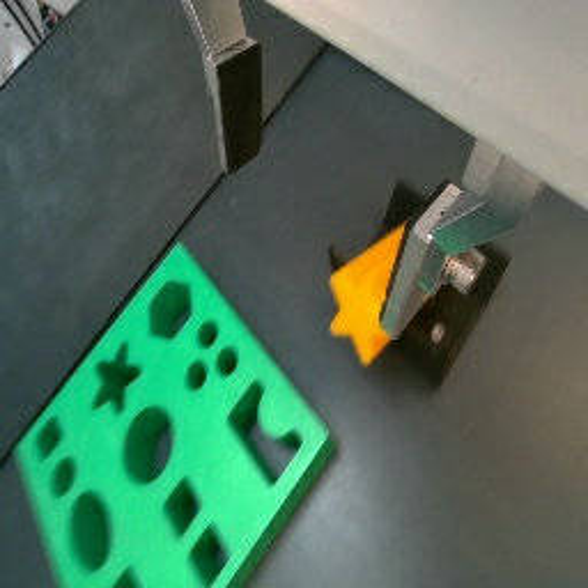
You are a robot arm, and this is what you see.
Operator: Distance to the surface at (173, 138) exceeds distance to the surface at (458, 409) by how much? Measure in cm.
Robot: 12.8 centimetres
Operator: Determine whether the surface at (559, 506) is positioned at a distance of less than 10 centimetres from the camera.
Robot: No
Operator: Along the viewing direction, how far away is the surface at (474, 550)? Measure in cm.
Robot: 28.5 centimetres
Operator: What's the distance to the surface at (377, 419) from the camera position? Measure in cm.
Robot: 33.6 centimetres
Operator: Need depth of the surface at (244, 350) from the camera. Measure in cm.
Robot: 33.7 centimetres
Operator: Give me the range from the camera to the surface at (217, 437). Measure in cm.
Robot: 31.6 centimetres
